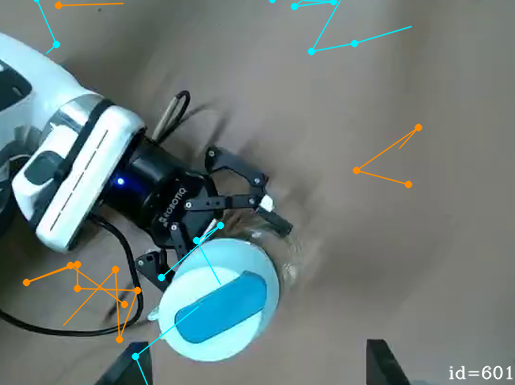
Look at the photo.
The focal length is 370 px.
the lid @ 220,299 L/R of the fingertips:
left
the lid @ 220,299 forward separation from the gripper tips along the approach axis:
43 mm
